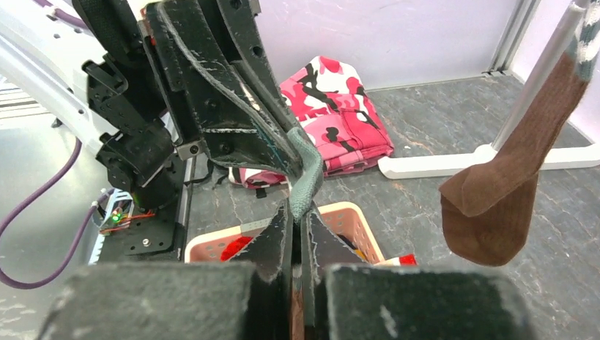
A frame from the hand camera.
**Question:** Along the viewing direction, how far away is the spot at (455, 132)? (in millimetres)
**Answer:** 590 mm.

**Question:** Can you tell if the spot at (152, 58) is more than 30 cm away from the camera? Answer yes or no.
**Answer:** No.

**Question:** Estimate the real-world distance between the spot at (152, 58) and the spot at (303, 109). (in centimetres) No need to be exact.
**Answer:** 43 cm.

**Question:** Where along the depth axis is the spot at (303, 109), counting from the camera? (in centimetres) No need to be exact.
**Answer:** 61 cm.

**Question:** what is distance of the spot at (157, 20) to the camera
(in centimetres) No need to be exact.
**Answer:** 18 cm.

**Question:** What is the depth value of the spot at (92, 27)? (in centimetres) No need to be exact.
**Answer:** 23 cm.

